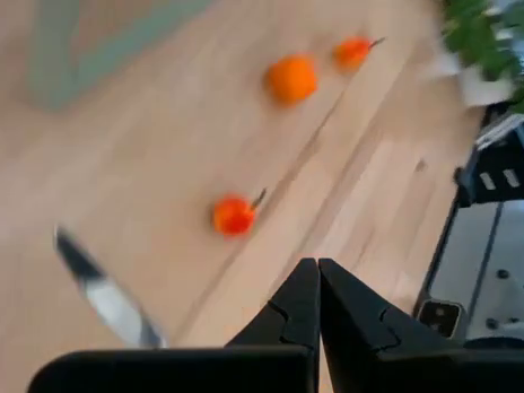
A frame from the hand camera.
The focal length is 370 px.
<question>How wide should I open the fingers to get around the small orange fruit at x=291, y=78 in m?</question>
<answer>0.041 m</answer>
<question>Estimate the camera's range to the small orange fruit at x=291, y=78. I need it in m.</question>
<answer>0.299 m</answer>
